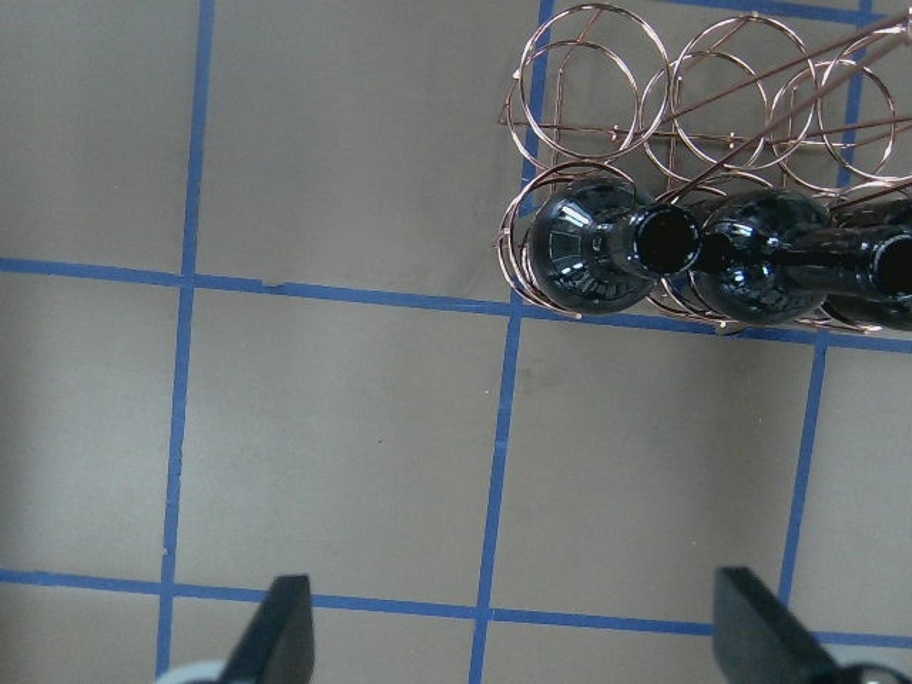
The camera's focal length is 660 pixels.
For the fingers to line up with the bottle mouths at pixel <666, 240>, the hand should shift 0.064 m to the right.
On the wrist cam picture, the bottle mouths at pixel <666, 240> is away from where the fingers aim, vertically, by 0.088 m up.
